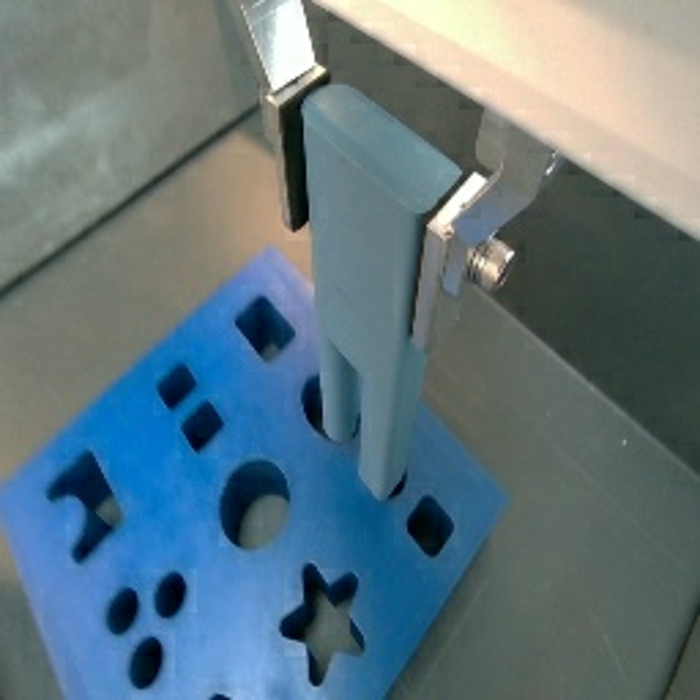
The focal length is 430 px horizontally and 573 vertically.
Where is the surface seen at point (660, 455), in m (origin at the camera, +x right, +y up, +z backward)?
(0.237, -0.059, -0.314)

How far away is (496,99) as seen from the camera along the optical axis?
76mm

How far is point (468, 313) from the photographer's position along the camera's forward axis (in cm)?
37.6

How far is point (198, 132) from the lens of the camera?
485 millimetres

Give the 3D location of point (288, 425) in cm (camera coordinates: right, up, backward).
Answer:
(-3.5, -3.7, -28.2)

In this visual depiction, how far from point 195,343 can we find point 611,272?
300mm

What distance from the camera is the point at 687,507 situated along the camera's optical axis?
29.8 cm

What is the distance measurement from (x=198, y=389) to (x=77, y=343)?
0.160 metres

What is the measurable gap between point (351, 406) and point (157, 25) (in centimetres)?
42.3

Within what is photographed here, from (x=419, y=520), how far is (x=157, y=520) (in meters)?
0.167

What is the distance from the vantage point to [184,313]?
38.7 centimetres

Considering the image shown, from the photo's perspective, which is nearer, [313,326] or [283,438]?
[283,438]

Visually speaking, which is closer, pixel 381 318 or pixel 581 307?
pixel 381 318

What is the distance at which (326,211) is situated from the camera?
0.136 meters

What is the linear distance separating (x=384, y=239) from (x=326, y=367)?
0.089 meters

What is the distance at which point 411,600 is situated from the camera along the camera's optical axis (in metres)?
0.234

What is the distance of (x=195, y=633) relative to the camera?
231mm

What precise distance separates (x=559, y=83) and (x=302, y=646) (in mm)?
226

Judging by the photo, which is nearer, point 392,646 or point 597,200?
point 392,646

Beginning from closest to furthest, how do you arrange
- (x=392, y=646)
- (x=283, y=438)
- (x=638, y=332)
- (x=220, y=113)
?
(x=392, y=646) → (x=283, y=438) → (x=638, y=332) → (x=220, y=113)

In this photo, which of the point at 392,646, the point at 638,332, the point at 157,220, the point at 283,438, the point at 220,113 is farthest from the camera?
the point at 220,113

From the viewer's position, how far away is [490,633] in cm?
26.9

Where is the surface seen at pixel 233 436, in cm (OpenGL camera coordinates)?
(-7.1, -4.3, -28.0)
